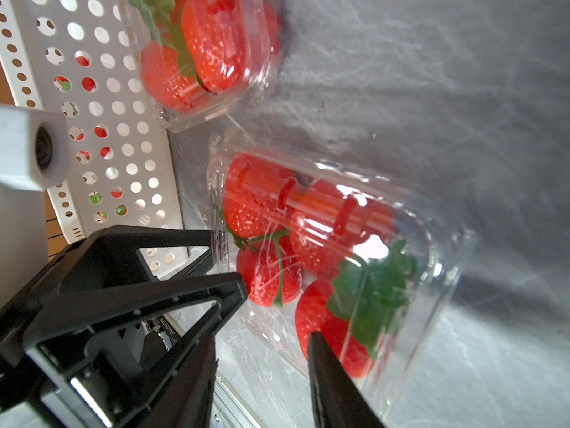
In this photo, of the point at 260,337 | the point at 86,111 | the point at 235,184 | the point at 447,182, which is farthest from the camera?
the point at 260,337

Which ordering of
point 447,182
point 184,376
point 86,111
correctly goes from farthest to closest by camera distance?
point 86,111 → point 447,182 → point 184,376

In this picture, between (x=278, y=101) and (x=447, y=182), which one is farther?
(x=278, y=101)

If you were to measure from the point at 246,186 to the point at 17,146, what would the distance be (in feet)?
0.297

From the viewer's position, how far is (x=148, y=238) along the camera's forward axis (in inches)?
5.83

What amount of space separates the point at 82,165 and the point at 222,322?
0.499ft

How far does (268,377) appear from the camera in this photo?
8.51 inches

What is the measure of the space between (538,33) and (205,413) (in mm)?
142

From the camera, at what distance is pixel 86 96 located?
152mm

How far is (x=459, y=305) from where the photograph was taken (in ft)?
0.328

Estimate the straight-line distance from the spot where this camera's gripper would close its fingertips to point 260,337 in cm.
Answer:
11.7

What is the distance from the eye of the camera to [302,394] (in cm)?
18.8

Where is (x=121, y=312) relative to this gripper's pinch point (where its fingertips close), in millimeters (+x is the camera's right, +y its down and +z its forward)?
(-62, -9, 2)

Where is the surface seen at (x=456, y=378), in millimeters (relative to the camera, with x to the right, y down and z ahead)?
(71, 64, 109)

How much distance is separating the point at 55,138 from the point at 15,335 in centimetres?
7.7

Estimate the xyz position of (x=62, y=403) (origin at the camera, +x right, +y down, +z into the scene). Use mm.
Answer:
(-91, 72, 90)

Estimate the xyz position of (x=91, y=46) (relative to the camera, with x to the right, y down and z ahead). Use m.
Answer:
(-0.129, -0.104, 0.145)

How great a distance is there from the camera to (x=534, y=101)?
2.83 inches

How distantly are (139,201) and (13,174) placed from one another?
0.121 meters

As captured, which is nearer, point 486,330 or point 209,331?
point 486,330

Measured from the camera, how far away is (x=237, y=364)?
25.0cm

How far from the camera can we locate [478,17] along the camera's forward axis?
73mm

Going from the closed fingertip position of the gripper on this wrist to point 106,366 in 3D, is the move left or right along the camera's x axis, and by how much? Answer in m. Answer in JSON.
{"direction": "left", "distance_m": 0.072}

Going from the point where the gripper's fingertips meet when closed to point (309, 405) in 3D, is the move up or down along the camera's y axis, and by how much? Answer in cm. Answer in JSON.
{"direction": "down", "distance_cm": 8.6}

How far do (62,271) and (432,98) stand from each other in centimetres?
17.0

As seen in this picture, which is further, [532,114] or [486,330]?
[486,330]

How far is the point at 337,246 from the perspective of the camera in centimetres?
9.2
